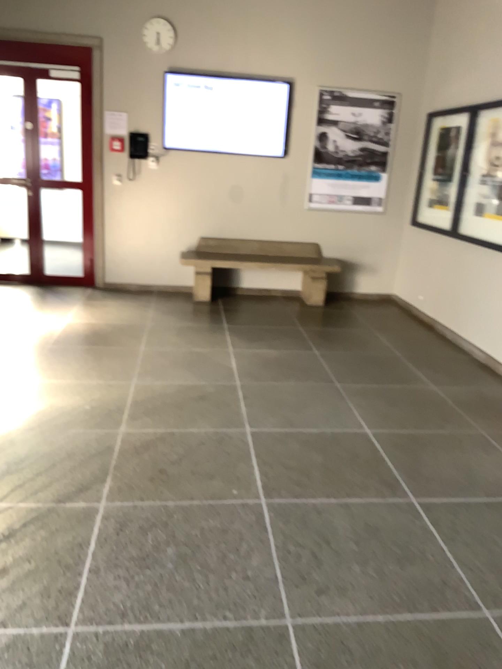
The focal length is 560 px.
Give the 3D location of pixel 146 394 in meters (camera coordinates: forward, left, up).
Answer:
(3.50, 0.66, -0.39)

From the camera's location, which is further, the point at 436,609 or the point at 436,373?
the point at 436,373

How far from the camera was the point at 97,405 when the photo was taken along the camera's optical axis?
331 centimetres

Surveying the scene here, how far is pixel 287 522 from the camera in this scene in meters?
2.34

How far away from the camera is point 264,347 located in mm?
4523

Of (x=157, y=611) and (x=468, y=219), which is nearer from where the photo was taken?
(x=157, y=611)

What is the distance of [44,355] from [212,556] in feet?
7.87

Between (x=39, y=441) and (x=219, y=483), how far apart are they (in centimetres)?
98

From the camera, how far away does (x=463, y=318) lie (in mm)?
4859

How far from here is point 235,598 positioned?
75.6 inches

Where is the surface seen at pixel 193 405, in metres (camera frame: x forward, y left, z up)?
(3.40, 0.35, -0.44)

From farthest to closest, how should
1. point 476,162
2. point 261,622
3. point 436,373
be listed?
point 476,162
point 436,373
point 261,622

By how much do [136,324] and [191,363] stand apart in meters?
1.05

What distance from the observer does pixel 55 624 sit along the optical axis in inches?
69.9

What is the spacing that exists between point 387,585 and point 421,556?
24cm

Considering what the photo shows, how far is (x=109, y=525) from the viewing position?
2.26m

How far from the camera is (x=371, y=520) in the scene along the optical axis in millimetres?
2396

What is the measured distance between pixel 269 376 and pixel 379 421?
2.91 feet

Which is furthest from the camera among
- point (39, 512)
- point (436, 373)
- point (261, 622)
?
point (436, 373)

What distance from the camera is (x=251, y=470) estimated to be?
2723 mm

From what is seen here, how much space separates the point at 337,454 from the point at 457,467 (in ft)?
2.01

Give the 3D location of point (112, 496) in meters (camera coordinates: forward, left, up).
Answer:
(2.44, 0.61, -0.71)

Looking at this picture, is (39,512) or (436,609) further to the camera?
(39,512)
